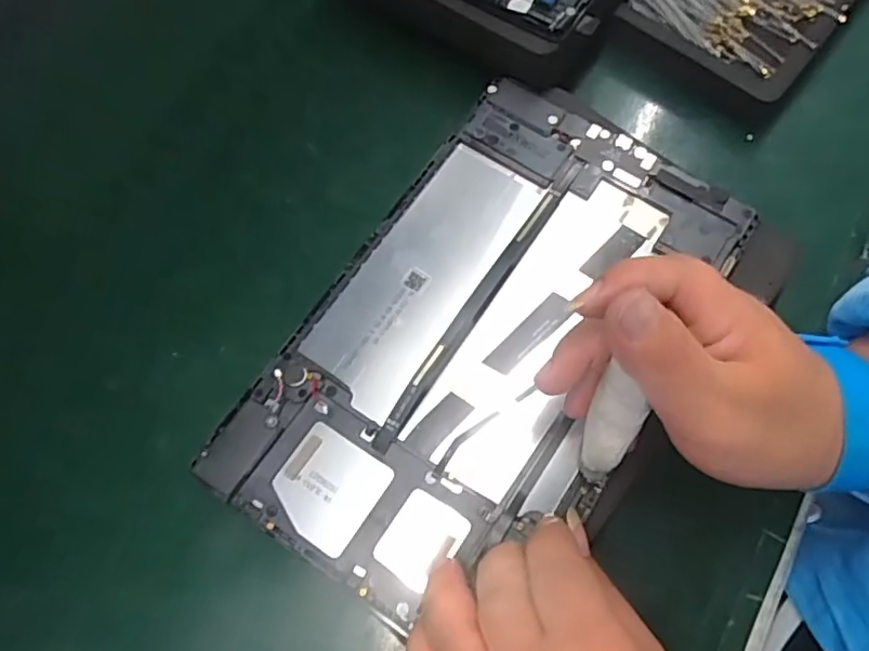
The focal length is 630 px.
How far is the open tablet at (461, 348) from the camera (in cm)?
27.9
